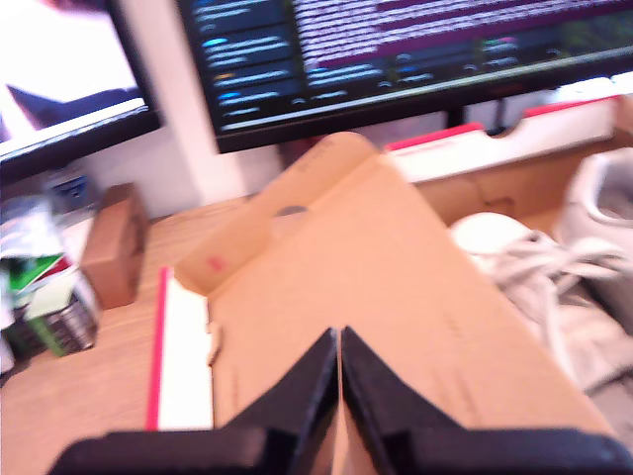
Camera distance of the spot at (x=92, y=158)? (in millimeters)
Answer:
507
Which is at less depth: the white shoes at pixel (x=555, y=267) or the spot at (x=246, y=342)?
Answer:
white shoes at pixel (x=555, y=267)
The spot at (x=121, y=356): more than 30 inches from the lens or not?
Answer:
No
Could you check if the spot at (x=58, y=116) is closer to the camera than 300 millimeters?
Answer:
No
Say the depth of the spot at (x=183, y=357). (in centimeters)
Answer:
32.6
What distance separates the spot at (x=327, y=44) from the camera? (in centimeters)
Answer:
38.1
